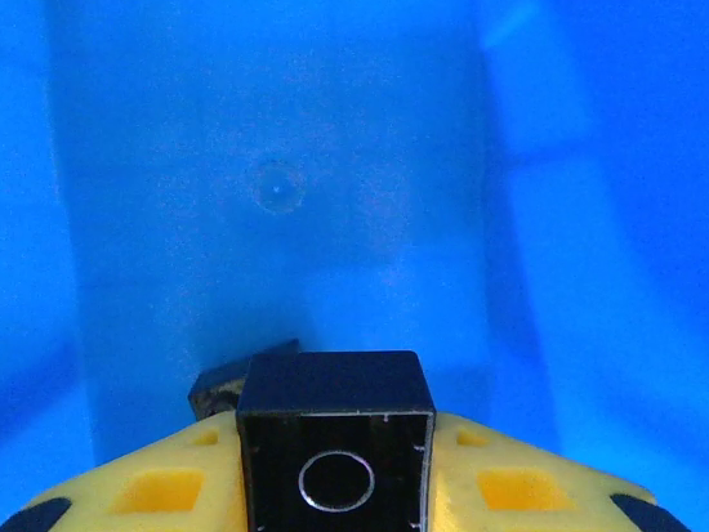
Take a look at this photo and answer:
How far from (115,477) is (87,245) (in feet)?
0.324

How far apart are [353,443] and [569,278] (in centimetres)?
6.7

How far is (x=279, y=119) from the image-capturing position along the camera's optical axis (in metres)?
0.149

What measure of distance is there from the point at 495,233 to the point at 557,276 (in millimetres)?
33

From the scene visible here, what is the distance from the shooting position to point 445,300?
16.0 cm

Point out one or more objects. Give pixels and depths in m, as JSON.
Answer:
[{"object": "tray floor", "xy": [276, 135], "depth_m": 0.150}, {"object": "black cube", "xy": [334, 457], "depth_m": 0.084}]

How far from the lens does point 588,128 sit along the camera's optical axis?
0.108 metres

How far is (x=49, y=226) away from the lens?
5.34 inches

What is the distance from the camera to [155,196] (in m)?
0.148

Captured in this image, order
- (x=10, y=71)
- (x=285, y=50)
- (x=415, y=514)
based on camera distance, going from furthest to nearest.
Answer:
(x=285, y=50)
(x=10, y=71)
(x=415, y=514)

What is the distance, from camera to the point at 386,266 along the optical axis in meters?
0.158

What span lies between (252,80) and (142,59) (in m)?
0.032

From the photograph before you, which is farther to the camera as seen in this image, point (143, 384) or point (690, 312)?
point (143, 384)

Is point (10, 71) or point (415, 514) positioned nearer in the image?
point (415, 514)

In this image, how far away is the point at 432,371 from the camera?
0.162m

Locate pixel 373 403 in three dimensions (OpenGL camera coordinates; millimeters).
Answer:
(3, -22, -81)

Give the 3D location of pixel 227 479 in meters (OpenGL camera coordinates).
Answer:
(-0.017, -0.029, -0.068)

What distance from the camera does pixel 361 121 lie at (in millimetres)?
152
